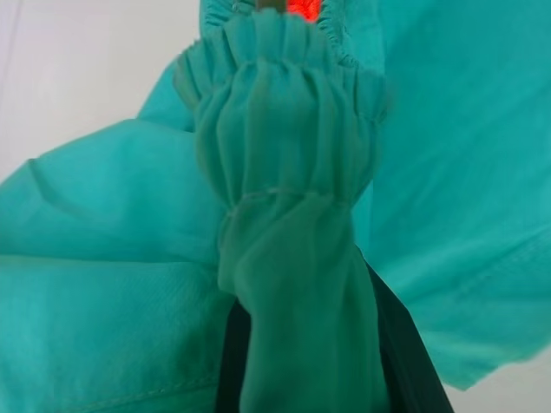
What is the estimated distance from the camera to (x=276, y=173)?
6.8 centimetres

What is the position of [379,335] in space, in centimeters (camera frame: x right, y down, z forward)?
(2.0, 2.5, 6.6)

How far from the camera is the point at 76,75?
0.720ft

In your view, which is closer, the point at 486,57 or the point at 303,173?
the point at 303,173

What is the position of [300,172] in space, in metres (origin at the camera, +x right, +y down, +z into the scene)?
(0.005, -0.007, 0.068)

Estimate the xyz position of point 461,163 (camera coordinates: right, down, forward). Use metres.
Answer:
(0.095, -0.022, 0.174)

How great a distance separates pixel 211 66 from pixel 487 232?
0.531 feet

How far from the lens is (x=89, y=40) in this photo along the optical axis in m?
0.225

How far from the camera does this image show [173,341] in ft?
0.265

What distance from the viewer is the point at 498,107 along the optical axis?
0.171 m

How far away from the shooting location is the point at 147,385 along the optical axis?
0.257 feet

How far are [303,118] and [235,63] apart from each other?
0.021 m

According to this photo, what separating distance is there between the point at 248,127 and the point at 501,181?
157 millimetres

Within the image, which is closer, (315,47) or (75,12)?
(315,47)

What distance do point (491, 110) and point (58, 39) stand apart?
270 millimetres

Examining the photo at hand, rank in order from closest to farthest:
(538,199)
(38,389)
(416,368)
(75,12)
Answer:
(416,368)
(38,389)
(538,199)
(75,12)

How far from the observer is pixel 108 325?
8.4 cm

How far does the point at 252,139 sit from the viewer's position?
6.7 centimetres

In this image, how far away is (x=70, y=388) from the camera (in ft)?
0.265

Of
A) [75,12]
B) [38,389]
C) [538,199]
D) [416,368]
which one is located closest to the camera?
[416,368]

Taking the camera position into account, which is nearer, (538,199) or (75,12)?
(538,199)

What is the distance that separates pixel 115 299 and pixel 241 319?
40 mm
